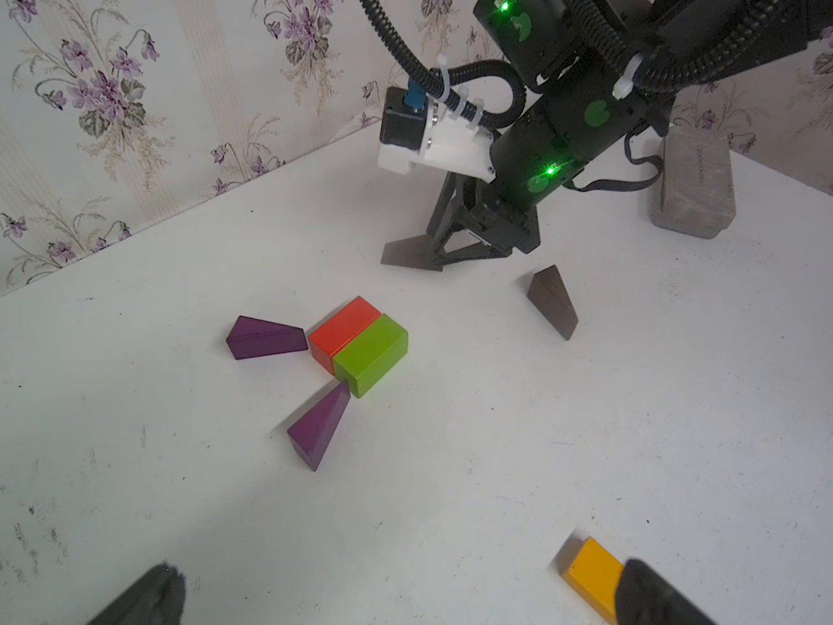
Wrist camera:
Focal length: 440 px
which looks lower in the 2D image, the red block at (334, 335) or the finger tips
The finger tips.

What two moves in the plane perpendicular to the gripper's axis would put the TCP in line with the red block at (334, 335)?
Left by 5.3 centimetres, down by 7.6 centimetres.

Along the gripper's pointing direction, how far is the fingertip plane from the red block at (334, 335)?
26.3 centimetres.

